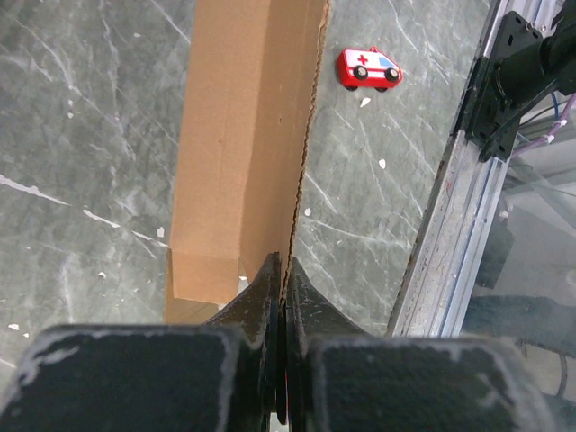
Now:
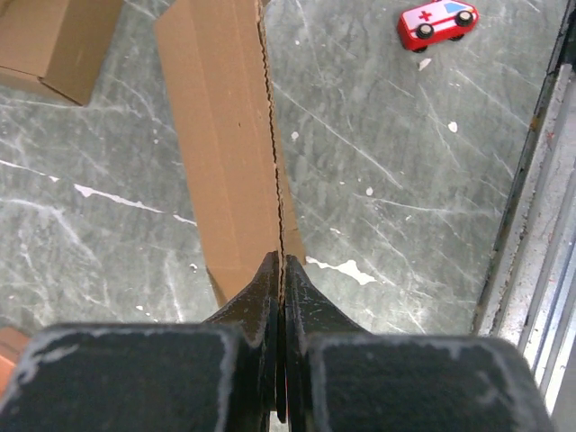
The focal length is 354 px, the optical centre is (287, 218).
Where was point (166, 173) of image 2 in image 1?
[80, 157]
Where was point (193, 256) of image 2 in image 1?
[105, 264]
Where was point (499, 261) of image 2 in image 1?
[407, 288]
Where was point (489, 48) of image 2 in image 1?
[413, 102]
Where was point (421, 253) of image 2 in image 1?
[347, 276]
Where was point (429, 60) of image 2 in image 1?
[369, 100]
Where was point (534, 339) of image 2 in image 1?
hidden
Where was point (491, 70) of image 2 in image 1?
[414, 121]
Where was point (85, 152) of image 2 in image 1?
out of view
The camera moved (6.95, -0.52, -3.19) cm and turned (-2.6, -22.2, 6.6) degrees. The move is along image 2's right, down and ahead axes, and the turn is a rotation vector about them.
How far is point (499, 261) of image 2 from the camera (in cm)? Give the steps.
Match in image 1: (407, 288)
Lens distortion: small
Corrected for the turn = (407, 288) rotated by (2.6, 22.2, -6.6) degrees = (601, 260)
Shift in x = 601 - 499 = 102 px
Pixels from centre = 601 - 287 = 314 px
Depth = (focal length · move right - pixels from centre · move ahead) / shift = (354 · 6.95 - 314 · (-3.19)) / 102 = (2460.3 - (-1001.66)) / 102 = 3461.96 / 102 = 33.9 cm
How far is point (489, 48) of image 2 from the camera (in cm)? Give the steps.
Match in image 1: (413, 102)
Lens distortion: small
Corrected for the turn = (413, 102) rotated by (2.6, 22.2, -6.6) degrees = (586, 24)
Shift in x = 586 - 489 = 97 px
Pixels from centre = 586 - 287 = 299 px
Depth = (focal length · move right - pixels from centre · move ahead) / shift = (354 · 6.95 - 299 · (-3.19)) / 97 = (2460.3 - (-953.81)) / 97 = 3414.11 / 97 = 35.2 cm
